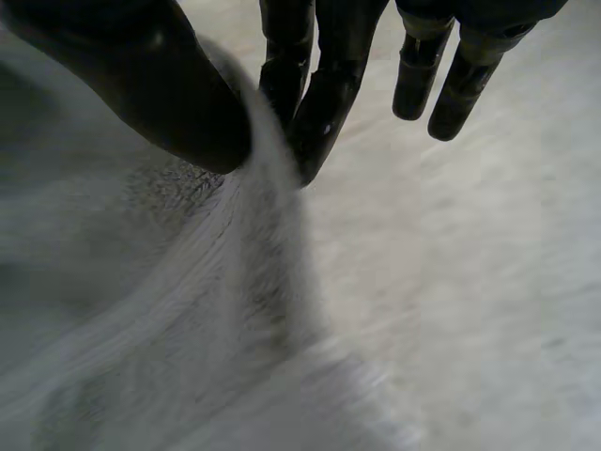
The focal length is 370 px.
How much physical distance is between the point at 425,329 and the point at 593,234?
0.355 m

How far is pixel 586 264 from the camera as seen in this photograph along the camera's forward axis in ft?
1.962

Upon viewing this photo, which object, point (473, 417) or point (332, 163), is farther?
point (332, 163)

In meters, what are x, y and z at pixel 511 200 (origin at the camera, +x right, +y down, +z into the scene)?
(0.365, -0.037, 0.628)

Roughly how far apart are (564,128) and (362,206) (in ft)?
1.466

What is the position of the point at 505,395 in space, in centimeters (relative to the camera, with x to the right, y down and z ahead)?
(29.1, 24.1, 51.1)

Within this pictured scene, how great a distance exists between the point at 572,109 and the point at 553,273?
0.353 meters

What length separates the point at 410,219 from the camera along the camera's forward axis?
0.595 m

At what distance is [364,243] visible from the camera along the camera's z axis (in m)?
0.571

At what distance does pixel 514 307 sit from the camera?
1.829 ft

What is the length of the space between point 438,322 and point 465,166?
280mm

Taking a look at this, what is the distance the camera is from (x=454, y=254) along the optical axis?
1.899 feet

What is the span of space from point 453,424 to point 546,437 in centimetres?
13.0

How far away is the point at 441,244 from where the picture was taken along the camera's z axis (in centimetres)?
58.3

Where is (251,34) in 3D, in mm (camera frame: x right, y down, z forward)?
(-97, -397, 778)

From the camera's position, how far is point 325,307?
53.3 cm

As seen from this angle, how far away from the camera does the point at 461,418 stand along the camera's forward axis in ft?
1.623

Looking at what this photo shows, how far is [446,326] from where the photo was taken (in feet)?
1.760

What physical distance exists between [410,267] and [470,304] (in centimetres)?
10.3
